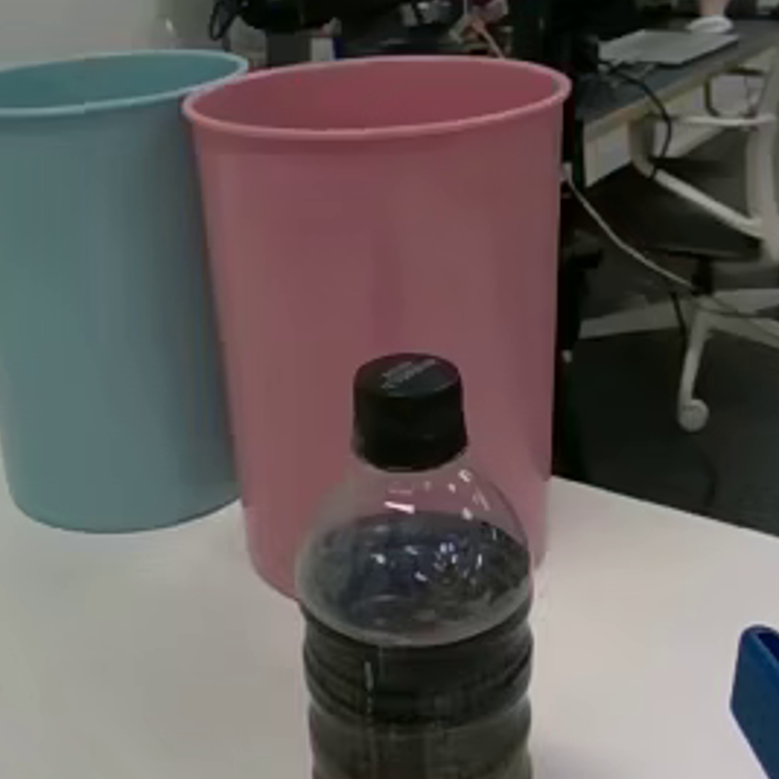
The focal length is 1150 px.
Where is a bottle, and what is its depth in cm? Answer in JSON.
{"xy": [415, 692], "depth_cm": 31.2}
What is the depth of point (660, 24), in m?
2.81
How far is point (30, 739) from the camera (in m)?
0.46
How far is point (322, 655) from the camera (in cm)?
32.5
